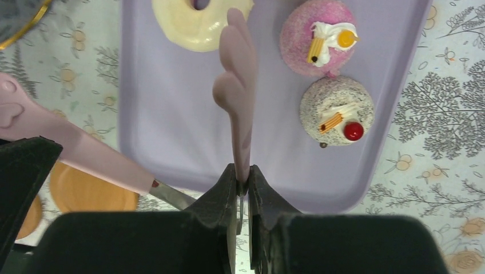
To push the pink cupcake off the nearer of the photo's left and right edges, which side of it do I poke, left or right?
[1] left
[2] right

1

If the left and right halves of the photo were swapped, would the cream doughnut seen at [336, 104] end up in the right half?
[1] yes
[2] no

2

